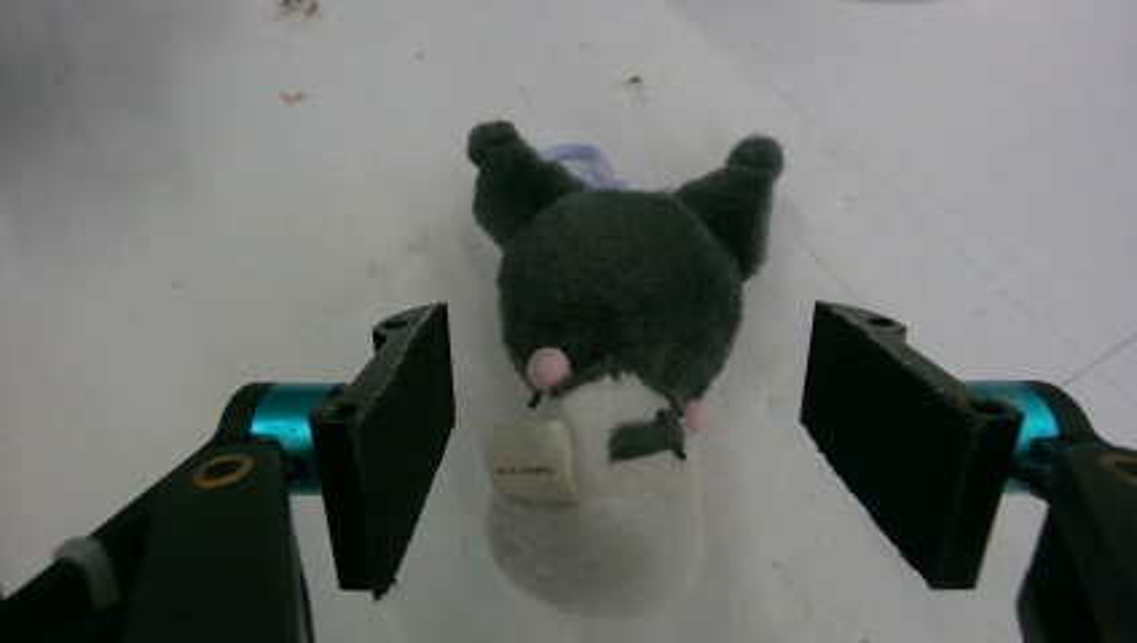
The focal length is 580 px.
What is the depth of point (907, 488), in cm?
7.8
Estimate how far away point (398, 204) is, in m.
0.205
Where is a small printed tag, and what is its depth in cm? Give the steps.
Location: (526, 448)
Edges: (490, 468), (570, 460)
Span in pixels = sqrt((570 - 490)**2 + (468 - 460)**2) = 80 px
Actual span ~ 1.6 cm
Distance from the camera = focal length * actual span / span in pixels = 580 * 1.6 / 80 = 11.6 cm
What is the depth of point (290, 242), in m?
0.204
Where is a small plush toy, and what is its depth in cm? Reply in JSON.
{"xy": [628, 263], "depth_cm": 13.0}
